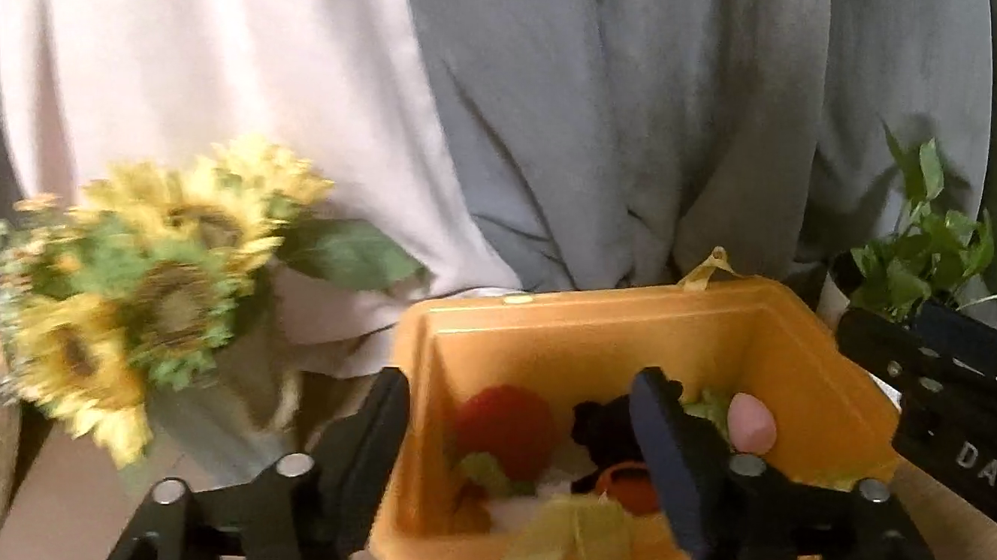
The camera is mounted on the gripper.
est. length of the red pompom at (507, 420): 7.6 centimetres.
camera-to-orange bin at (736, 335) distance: 33.2 centimetres.
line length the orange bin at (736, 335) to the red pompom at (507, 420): 18.8 centimetres.
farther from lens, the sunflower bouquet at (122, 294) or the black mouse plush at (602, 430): The black mouse plush.
